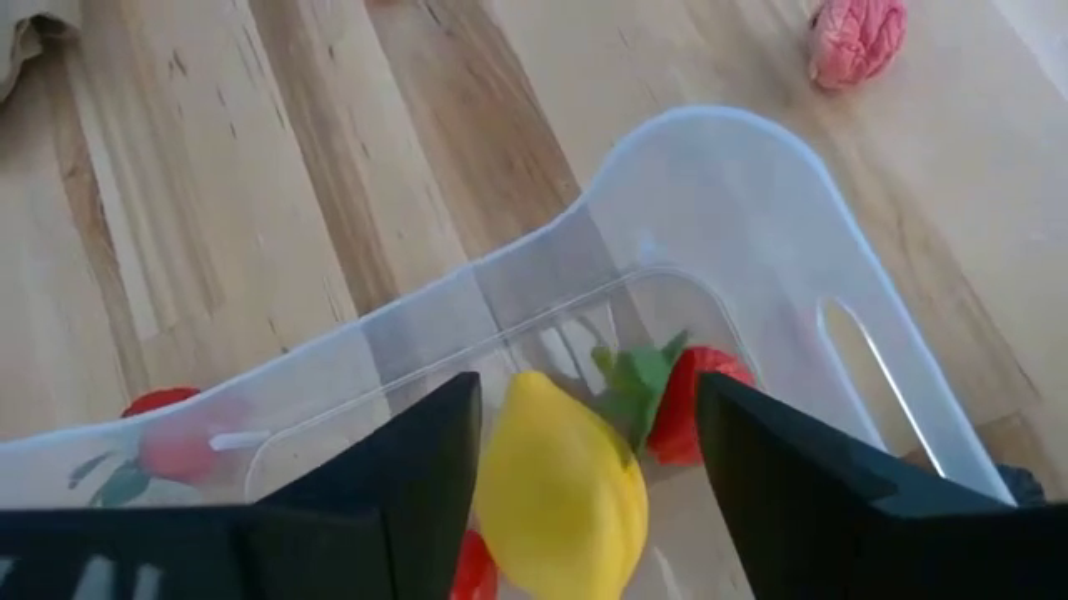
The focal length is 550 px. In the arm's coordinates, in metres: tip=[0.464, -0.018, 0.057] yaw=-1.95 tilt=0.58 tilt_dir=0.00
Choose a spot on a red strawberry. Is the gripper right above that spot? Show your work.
Red strawberry: pixel (673, 444)
Spot straight below the gripper: (622, 396)
Gap right in the picture ≈ 0.014 m
Gap up in the picture ≈ -0.012 m
Picture right, in the arm's axes = (cos(yaw), sin(yaw)) = (cos(-1.95), sin(-1.95)) = (-0.370, -0.929)
Picture up, in the arm's axes = (-sin(yaw), cos(yaw)) = (0.929, -0.370)
Move = gap right * picture right + gap up * picture up = 0.014 * (-0.370, -0.929) + (-0.012) * (0.929, -0.370) = (-0.016, -0.009) m
Target = tip + move = (0.464, -0.018) + (-0.016, -0.009) = (0.448, -0.027) m
Distance to move = sqrt((-0.016)^2 + (-0.009)^2) = 0.018 m
Lined up (within 0.02 m)? 0.018 < 0.02, so yes
